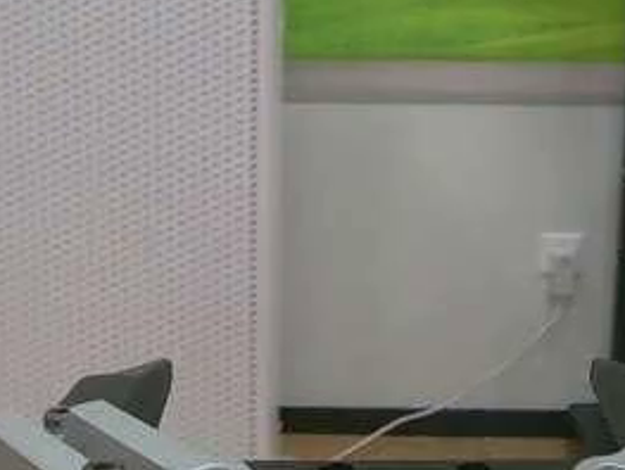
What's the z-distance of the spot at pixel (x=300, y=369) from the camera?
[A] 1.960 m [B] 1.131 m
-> A
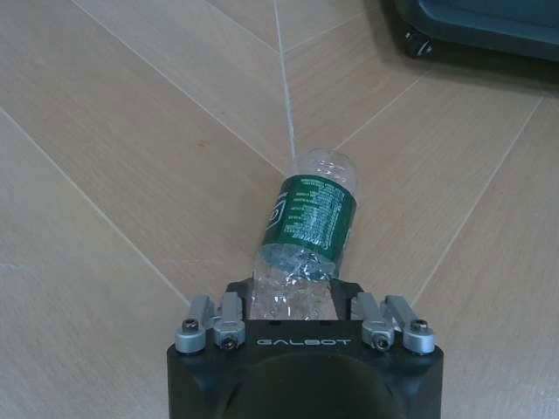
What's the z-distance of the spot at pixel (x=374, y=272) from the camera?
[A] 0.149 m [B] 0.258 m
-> B
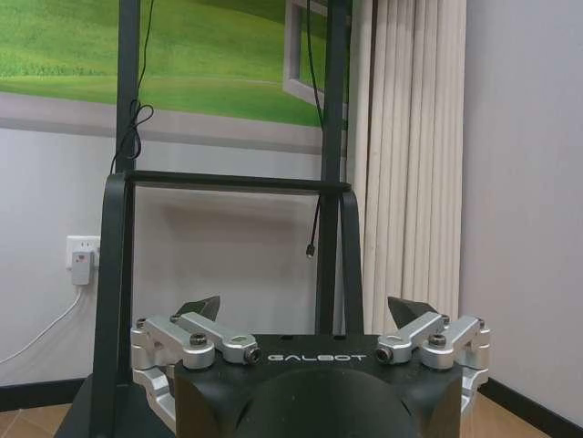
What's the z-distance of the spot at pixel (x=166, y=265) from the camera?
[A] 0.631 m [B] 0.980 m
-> B
